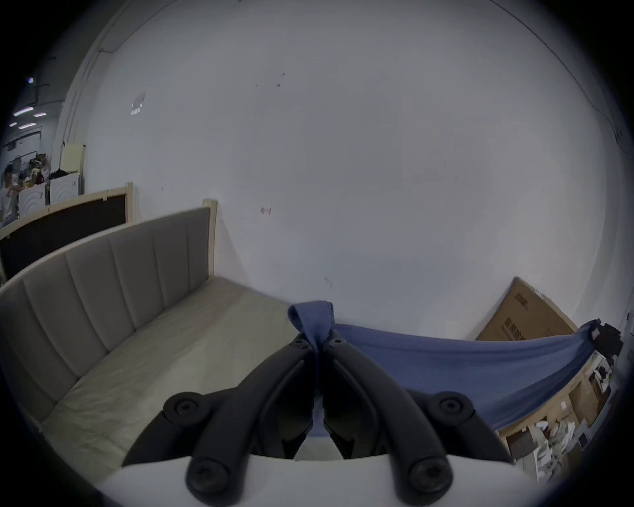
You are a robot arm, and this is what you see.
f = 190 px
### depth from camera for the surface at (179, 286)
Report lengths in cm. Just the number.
64.1

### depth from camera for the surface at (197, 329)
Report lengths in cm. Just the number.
55.0

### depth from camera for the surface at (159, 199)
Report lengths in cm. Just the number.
80.2

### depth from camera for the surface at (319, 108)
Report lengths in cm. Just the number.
55.5

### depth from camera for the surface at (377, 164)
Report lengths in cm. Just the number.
59.3

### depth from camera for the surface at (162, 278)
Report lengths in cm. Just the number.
53.5

